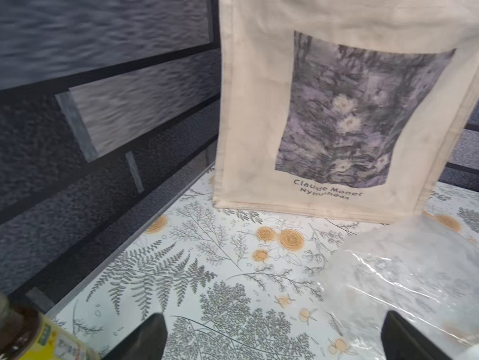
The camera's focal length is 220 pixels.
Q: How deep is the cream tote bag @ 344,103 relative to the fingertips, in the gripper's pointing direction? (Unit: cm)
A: 18.0
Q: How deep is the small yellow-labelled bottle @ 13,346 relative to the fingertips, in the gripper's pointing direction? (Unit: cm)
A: 1.9
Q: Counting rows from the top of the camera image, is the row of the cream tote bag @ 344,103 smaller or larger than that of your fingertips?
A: Smaller
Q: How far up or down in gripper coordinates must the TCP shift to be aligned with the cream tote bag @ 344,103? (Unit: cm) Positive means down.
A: -6.5
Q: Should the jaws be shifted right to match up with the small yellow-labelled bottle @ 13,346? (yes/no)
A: No
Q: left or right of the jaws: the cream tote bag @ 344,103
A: right
